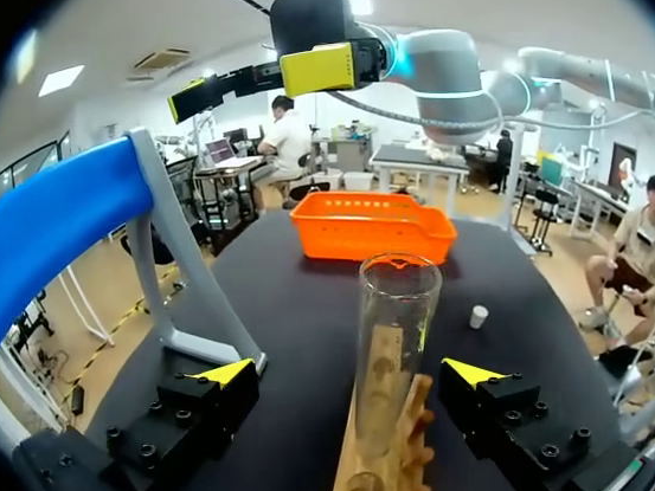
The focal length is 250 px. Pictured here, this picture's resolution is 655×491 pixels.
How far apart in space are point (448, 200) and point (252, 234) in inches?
61.00

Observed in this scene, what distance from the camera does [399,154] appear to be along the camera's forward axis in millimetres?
1929

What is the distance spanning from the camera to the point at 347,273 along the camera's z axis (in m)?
0.424

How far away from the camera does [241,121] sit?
5076 mm

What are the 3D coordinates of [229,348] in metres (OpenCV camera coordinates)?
(-0.123, 0.123, 0.273)

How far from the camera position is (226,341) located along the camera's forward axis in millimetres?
300

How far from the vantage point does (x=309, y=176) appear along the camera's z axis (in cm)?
364.0

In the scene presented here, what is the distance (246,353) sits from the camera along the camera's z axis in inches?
9.58

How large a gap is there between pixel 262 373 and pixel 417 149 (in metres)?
2.563

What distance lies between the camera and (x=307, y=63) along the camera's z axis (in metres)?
0.091

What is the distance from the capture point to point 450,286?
0.375m

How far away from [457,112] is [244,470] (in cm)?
46.7

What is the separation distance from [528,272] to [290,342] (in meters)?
0.476

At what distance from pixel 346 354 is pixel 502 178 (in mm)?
4761

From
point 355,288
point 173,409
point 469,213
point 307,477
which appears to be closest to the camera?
point 173,409

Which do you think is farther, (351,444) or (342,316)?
(342,316)

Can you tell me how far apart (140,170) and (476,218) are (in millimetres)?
2869

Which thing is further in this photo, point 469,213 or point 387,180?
point 469,213

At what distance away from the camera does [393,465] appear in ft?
0.321

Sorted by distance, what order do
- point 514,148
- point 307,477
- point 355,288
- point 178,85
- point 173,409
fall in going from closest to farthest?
1. point 173,409
2. point 307,477
3. point 355,288
4. point 514,148
5. point 178,85

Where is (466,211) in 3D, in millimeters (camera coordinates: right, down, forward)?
(1761, -479, 2866)

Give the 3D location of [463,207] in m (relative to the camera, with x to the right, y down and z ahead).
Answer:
(1.786, -0.541, 2.966)

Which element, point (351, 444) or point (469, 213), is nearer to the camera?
point (351, 444)
